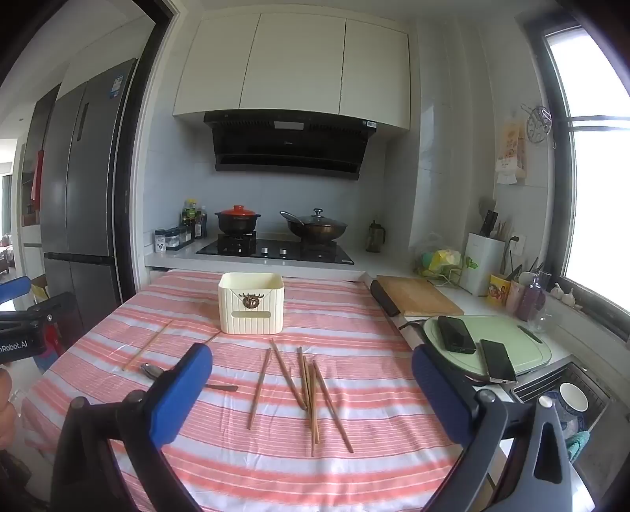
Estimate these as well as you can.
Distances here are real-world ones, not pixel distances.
Distance (the point at <286, 273>, the point at <464, 286>): 79 centimetres
Distance (the point at <436, 179>, the point at <516, 291>): 65 centimetres
Distance (the point at <461, 154>, the point at <313, 381>): 114 centimetres
